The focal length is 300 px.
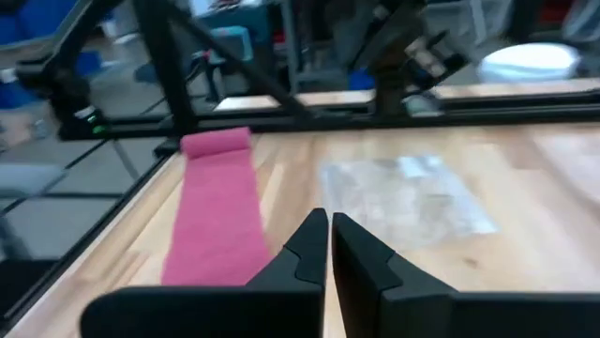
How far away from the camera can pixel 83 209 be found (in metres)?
1.853

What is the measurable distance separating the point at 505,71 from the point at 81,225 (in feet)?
7.803

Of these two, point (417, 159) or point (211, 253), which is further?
point (417, 159)

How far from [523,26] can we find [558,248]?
365.2 cm

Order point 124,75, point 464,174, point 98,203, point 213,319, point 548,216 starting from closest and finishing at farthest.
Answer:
point 213,319
point 548,216
point 464,174
point 98,203
point 124,75

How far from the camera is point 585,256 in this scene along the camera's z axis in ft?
0.846

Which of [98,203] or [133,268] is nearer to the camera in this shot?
[133,268]

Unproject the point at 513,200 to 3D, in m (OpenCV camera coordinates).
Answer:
(0.229, 0.033, 0.324)

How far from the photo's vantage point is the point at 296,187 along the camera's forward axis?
1.273ft

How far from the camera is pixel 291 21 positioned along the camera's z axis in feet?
7.071

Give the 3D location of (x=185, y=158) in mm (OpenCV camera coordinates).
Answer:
(-188, -18, 489)

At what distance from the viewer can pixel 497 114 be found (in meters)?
0.457

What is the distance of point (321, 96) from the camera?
0.627m

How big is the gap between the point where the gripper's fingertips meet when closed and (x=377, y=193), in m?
0.261

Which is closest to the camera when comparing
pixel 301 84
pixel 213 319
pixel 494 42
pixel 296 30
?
pixel 213 319

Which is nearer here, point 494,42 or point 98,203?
point 98,203

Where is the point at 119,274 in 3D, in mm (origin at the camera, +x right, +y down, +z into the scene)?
(-182, 105, 300)

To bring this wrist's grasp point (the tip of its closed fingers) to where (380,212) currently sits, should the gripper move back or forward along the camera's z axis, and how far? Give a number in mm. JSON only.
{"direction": "forward", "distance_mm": 222}

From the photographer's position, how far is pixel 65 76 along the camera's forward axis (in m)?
0.539

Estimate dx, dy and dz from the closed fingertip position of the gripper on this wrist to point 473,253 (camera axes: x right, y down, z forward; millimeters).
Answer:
(147, 58, 165)

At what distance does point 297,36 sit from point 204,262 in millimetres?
2335

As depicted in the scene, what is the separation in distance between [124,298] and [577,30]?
3.544 m

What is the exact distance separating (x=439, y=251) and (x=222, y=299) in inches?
11.37

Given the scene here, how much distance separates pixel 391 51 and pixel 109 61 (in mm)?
4309

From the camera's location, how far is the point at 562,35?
2602 mm

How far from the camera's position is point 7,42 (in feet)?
8.805

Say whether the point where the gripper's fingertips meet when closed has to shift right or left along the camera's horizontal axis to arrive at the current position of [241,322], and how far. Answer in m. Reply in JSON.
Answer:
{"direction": "left", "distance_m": 0.018}
